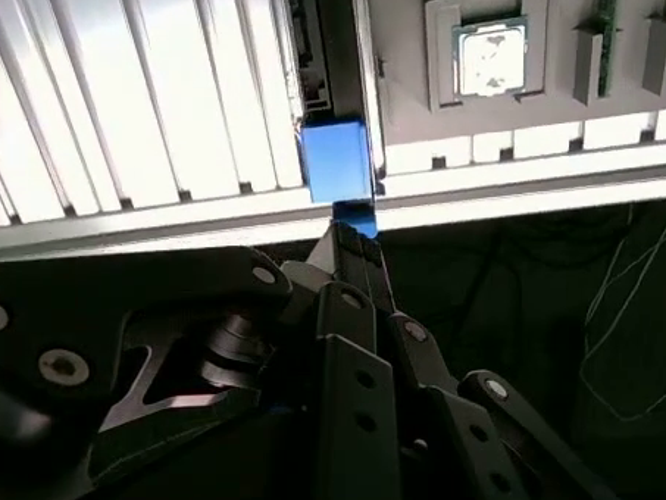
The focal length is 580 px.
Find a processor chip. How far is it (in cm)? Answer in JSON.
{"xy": [491, 50], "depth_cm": 29.6}
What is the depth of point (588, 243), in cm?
128.5
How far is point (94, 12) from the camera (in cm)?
31.4
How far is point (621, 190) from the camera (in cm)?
35.1
